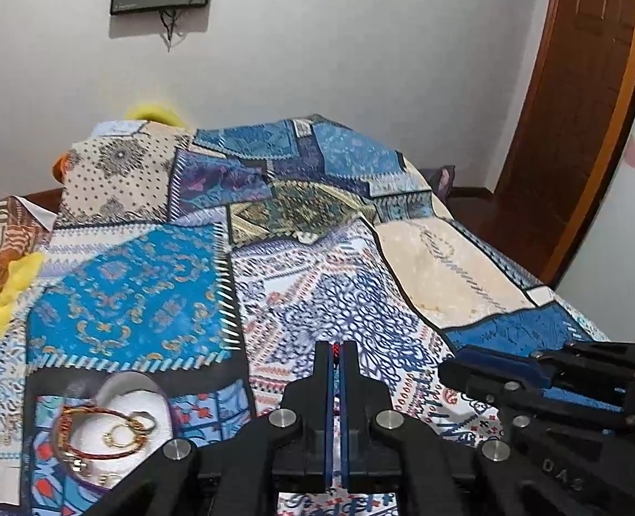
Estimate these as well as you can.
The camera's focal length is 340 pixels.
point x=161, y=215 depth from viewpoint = 2 feet.
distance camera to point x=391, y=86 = 5 feet.
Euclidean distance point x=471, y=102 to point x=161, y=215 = 6 feet.
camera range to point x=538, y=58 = 5 feet.
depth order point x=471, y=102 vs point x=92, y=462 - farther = Point x=471, y=102.
